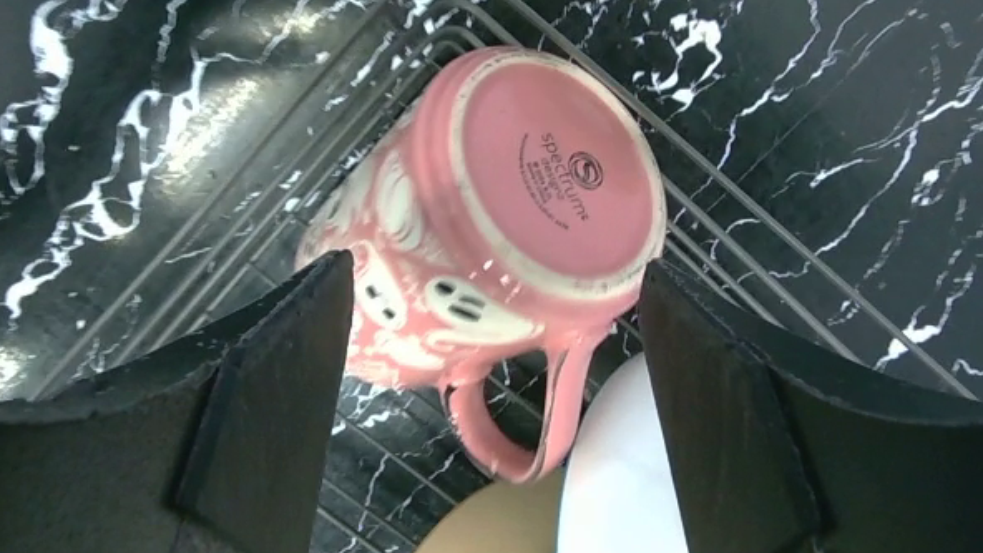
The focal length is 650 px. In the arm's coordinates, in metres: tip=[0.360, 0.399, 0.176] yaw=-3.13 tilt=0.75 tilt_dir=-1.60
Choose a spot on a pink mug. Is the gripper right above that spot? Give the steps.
Pink mug: pixel (500, 221)
Where the gripper would land: (489, 257)
Error right in the picture ≈ 0.003 m
Error up in the picture ≈ 0.009 m
Picture right, in the arm's axes = (cos(yaw), sin(yaw)) = (cos(-3.13), sin(-3.13)) = (-1.000, -0.012)
Picture up, in the arm's axes = (-sin(yaw), cos(yaw)) = (0.012, -1.000)
Move = error right × picture right + error up × picture up = 0.003 × (-1.000, -0.012) + 0.009 × (0.012, -1.000) = (-0.003, -0.009) m
New position = tip + move = (0.360, 0.399) + (-0.003, -0.009) = (0.357, 0.390) m
Length of the move = √((-0.003)² + (-0.009)²) = 0.009 m
Lined up (within 0.02 m)? 0.009 < 0.02, so yes
